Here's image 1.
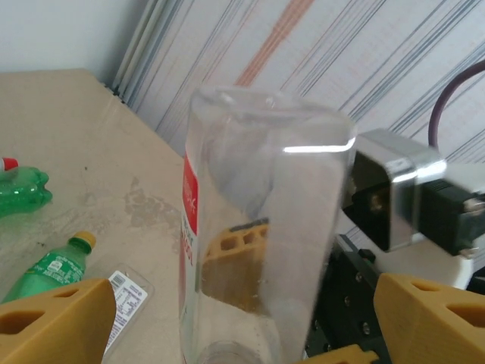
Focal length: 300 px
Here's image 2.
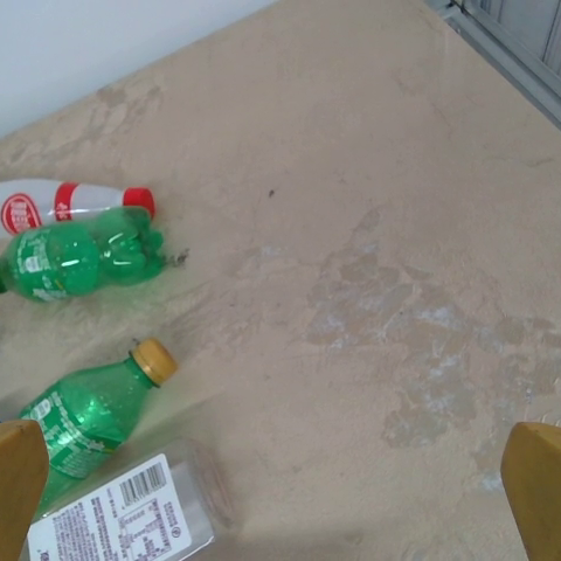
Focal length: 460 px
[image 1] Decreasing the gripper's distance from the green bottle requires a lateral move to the left.
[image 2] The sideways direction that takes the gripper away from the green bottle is right.
